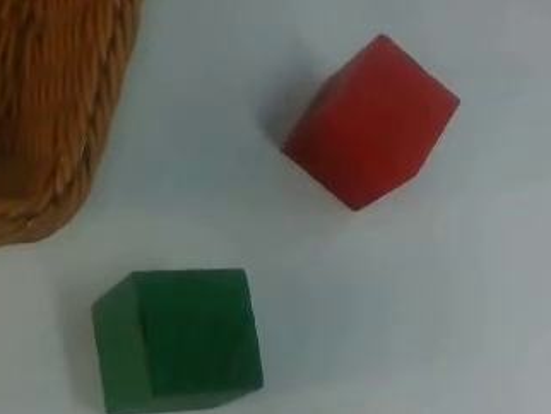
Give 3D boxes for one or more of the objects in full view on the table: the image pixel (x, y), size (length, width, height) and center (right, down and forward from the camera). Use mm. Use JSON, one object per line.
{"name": "red cube", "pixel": [370, 129], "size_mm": [53, 51, 49], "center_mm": [38, -35, 494]}

